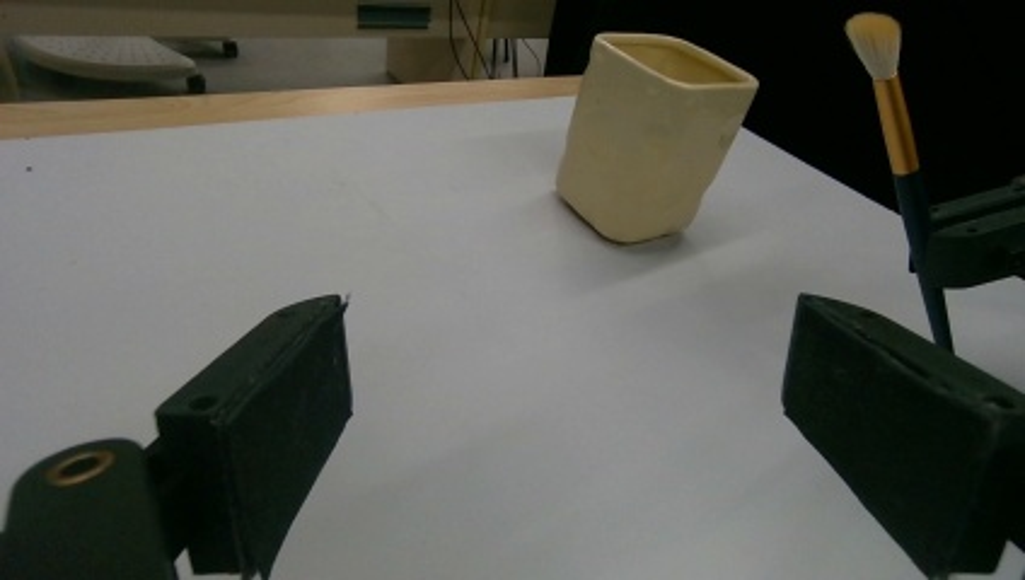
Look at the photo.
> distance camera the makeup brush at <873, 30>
That's 6.0 in.
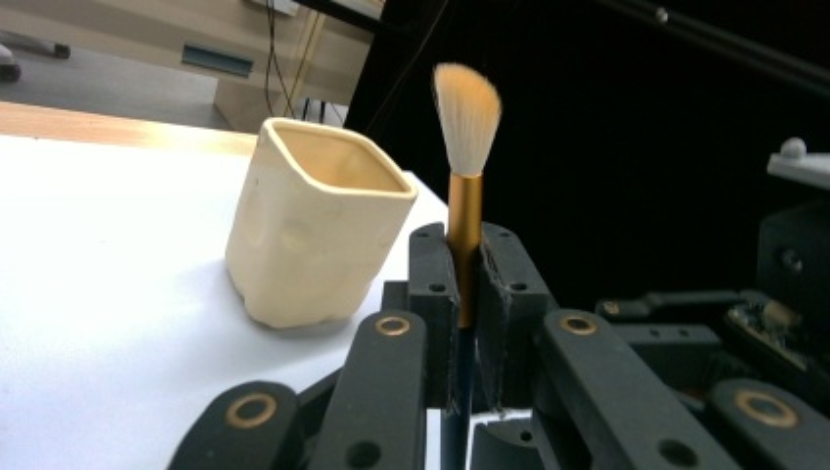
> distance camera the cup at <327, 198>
That's 8.3 in.
